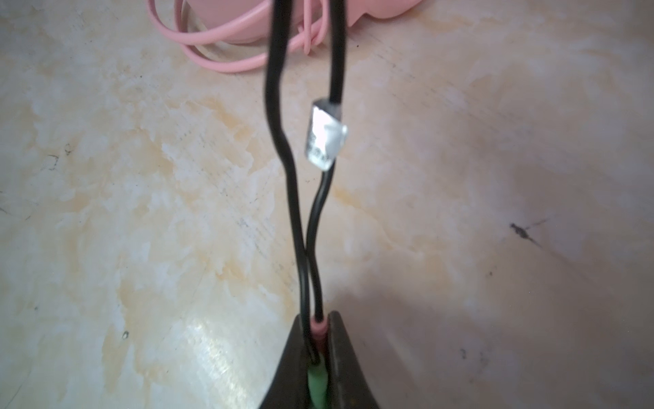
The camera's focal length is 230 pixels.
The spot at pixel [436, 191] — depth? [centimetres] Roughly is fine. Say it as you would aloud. twelve centimetres
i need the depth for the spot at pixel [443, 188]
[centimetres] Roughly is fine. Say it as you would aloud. twelve centimetres
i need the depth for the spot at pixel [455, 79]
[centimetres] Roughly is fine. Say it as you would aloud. fourteen centimetres
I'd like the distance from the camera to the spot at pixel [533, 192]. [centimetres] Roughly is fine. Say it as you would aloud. eleven centimetres
